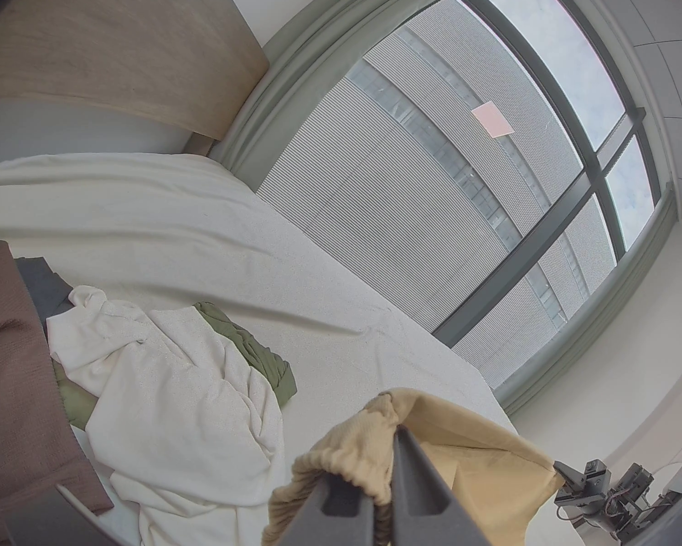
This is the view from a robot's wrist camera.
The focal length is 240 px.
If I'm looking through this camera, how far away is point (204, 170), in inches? I'd estimate 29.8in.
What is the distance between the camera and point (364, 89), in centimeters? Somewhere near 98.8cm.
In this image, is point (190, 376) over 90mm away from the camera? Yes
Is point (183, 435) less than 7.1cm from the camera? No
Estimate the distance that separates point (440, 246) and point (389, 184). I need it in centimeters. ~44.3cm
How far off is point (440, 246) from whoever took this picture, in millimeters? Its depth is about 1249mm.
